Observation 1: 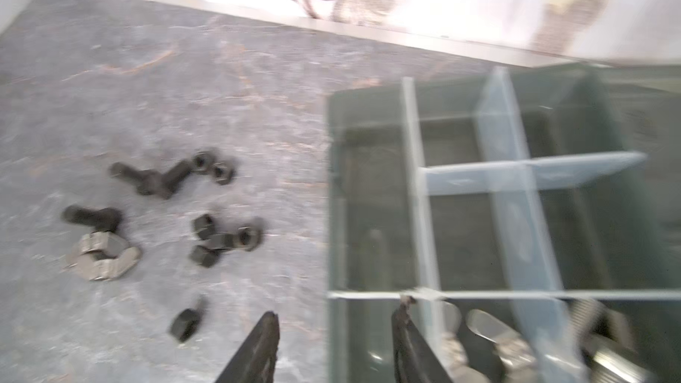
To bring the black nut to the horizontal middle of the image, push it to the right.
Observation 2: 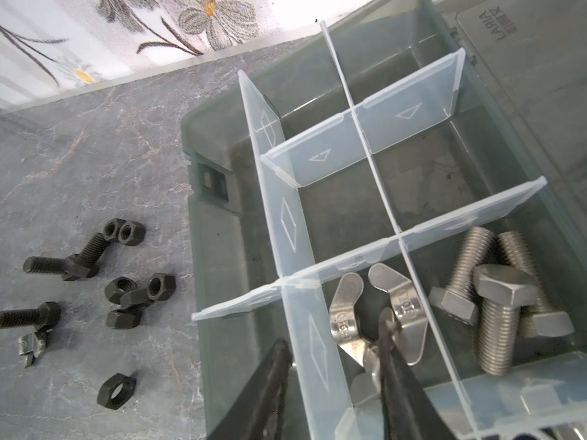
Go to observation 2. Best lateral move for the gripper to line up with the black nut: left.
